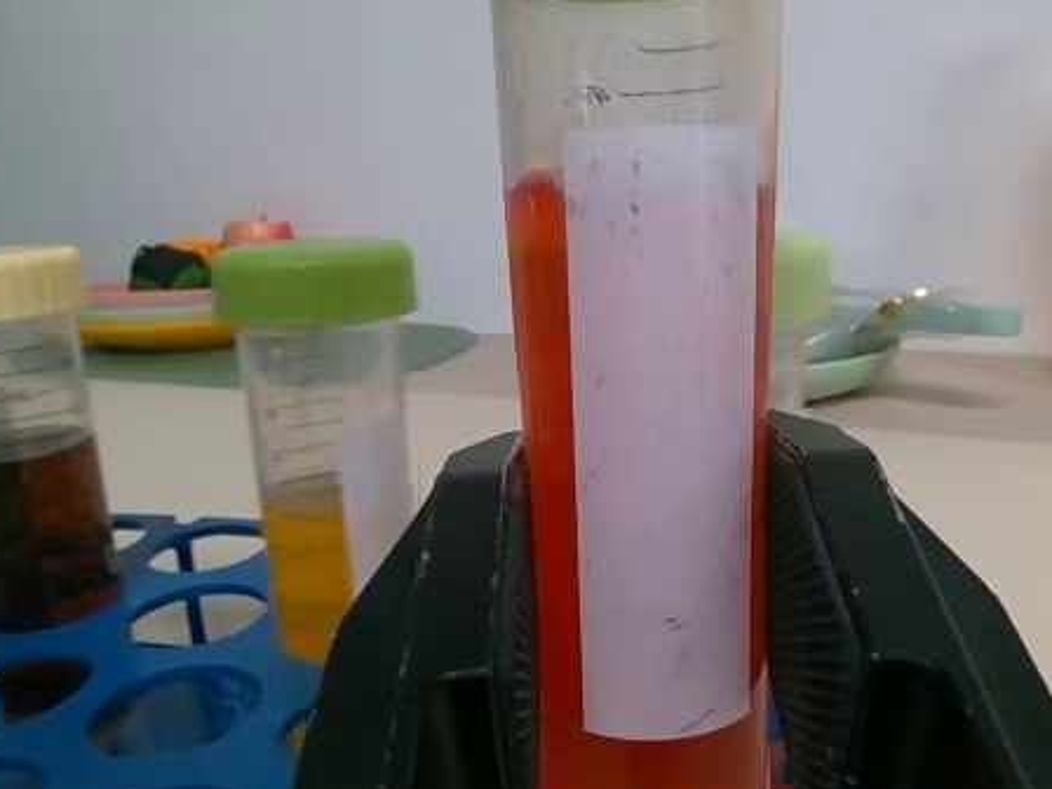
how long is the thing, the green cap seen at <311, 282>
It's about 3.3 cm long.

What's the grasp width for the green cap seen at <311, 282>?
Roughly 1.4 cm.

Could you estimate how far the green cap seen at <311, 282> is from the camera?
Its depth is about 14.8 cm.

